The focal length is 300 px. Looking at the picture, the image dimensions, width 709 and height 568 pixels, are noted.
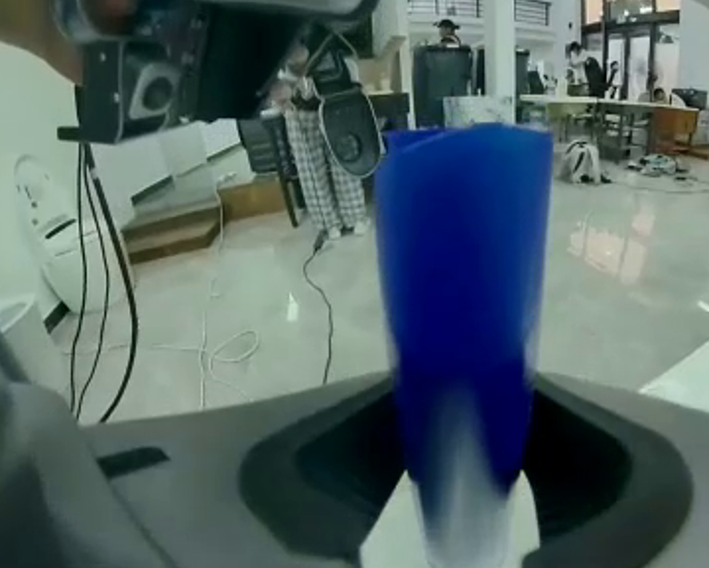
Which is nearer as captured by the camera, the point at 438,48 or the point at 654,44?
the point at 438,48

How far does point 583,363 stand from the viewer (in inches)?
32.52

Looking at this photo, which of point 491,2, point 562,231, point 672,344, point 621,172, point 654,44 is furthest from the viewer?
point 654,44

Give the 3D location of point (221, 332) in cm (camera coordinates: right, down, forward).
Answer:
(-63.6, 23.6, 149.1)

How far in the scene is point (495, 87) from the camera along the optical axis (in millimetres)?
2210

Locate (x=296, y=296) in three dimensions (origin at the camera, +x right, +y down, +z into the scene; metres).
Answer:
(-0.296, 0.067, 1.608)

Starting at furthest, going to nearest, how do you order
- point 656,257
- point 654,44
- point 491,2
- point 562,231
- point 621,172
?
point 654,44 → point 621,172 → point 491,2 → point 562,231 → point 656,257

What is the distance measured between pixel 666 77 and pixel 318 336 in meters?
8.187

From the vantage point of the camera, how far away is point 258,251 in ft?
7.007

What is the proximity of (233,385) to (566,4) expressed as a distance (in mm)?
10349

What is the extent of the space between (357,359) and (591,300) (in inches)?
40.23

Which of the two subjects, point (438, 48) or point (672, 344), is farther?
point (438, 48)

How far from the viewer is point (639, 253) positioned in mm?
1140

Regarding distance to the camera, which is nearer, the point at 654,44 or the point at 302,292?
the point at 302,292

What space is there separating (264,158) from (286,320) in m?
1.852

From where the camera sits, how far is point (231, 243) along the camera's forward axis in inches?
91.81

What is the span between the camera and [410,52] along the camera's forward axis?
2.345m

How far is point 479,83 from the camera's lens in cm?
250.7

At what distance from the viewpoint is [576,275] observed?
1181 mm

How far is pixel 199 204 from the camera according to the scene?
8.973 feet

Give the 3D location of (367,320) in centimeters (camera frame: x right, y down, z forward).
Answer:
(5.3, 15.9, 134.1)

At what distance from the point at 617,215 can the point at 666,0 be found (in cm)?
697.0

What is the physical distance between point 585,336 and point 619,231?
104.6cm
